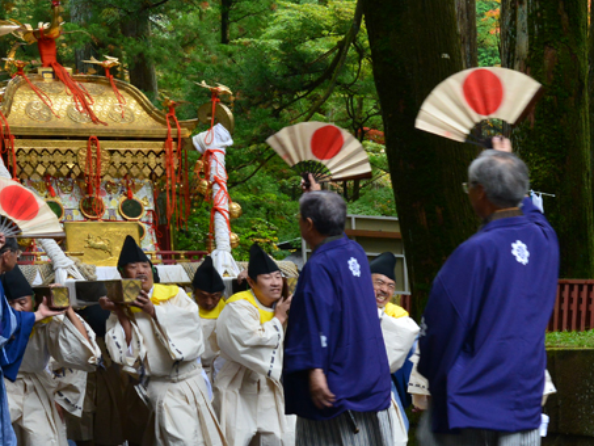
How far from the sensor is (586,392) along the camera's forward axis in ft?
61.7

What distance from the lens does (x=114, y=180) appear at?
82.9 feet

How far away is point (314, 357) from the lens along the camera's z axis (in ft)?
40.5

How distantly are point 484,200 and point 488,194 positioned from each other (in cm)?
5

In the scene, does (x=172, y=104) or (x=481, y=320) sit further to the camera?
(x=172, y=104)

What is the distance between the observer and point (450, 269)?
10.5 meters

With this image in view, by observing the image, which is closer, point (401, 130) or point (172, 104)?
point (401, 130)

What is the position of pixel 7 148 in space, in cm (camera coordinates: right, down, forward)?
(-262, -67, 2403)

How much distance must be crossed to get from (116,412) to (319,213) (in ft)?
22.9

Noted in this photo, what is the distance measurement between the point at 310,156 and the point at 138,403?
4.17 meters

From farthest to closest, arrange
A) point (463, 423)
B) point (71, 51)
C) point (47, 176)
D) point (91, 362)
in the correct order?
point (71, 51) > point (47, 176) > point (91, 362) > point (463, 423)

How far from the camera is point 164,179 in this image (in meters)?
25.7

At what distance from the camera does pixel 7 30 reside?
25069mm

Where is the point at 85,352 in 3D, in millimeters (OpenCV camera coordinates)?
(-1398, 855, 17642)

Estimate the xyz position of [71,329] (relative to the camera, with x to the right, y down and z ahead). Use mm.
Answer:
(-1493, 707, 17624)

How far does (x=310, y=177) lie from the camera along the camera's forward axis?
1398 cm

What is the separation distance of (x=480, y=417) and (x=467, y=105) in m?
2.26

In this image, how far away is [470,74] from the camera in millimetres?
12008

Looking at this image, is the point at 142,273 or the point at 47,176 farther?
the point at 47,176

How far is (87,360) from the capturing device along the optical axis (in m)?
17.7

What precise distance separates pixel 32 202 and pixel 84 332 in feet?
9.55

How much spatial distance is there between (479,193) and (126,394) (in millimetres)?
8710

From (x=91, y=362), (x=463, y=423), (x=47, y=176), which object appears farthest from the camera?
(x=47, y=176)
